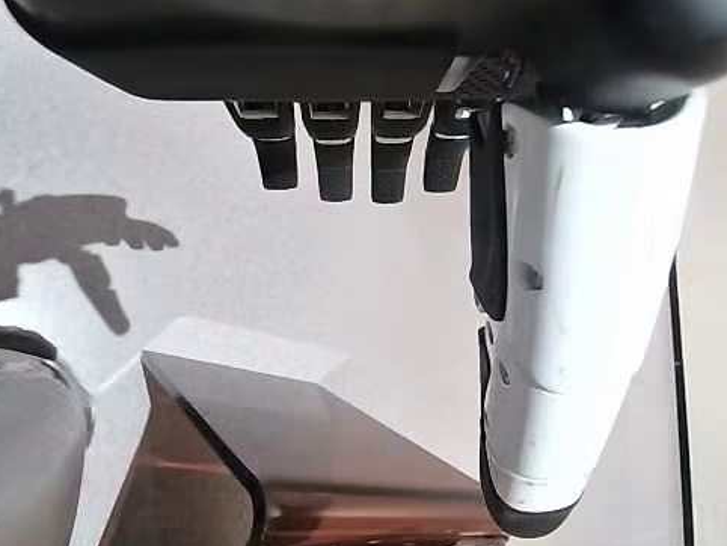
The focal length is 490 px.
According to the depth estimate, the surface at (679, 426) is 1651 mm from the camera.
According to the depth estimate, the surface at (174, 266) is 661 mm from the camera.
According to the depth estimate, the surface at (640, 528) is 1452 mm from the camera.
